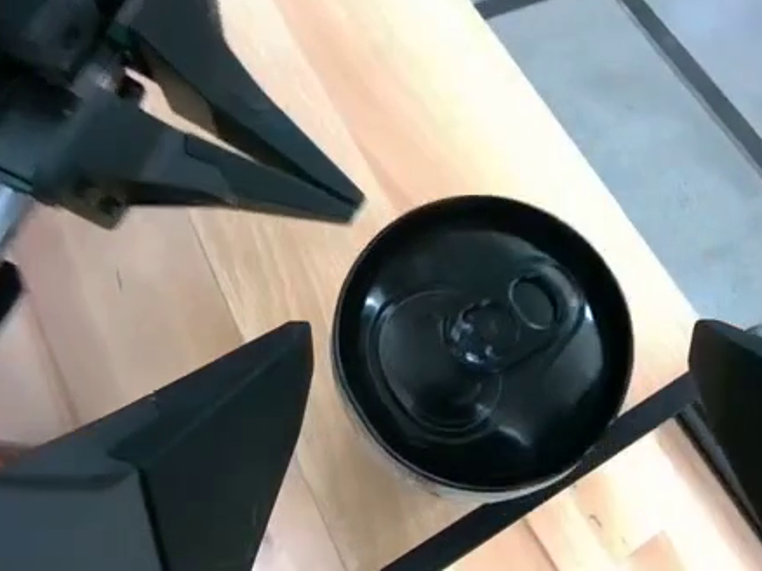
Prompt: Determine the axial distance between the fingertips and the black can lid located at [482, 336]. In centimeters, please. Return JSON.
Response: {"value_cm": 2.6}

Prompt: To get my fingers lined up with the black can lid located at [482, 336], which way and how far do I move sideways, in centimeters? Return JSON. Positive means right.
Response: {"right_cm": -0.5}

